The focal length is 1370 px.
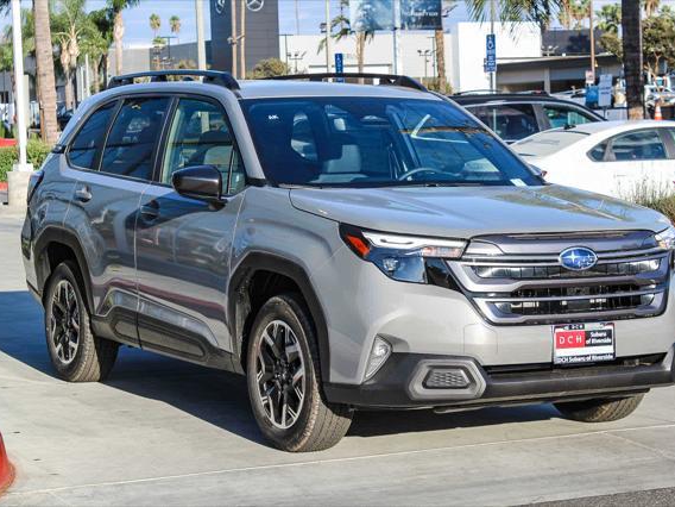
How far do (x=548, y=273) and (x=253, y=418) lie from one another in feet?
7.75

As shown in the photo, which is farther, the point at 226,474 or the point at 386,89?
the point at 386,89

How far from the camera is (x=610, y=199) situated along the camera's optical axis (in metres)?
7.49

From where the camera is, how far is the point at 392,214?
656cm

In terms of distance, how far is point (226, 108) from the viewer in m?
7.81

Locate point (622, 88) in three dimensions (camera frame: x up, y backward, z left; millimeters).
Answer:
(7518, -62285, -12999)

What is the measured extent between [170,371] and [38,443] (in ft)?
7.55

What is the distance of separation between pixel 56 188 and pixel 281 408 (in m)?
3.03

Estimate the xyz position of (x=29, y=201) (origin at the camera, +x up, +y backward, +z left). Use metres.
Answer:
(0.37, -9.87, 2.22)

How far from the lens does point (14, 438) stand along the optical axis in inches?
299

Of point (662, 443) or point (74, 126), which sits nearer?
point (662, 443)

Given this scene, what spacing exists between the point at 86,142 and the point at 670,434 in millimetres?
4355

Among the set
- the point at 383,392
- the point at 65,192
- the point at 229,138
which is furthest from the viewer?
the point at 65,192

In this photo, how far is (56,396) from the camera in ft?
28.9

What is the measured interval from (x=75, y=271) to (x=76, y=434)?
1.74 m

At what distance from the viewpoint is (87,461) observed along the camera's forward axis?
7087 mm

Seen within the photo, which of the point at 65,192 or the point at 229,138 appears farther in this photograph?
the point at 65,192

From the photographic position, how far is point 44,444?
7473mm

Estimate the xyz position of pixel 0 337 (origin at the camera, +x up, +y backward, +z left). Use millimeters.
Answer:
(-688, -11254, 2768)

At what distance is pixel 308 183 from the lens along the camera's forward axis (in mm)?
7326

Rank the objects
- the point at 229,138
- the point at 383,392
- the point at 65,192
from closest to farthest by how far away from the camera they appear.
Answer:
1. the point at 383,392
2. the point at 229,138
3. the point at 65,192

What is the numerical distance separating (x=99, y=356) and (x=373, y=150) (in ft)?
8.47

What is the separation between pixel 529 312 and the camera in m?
6.47
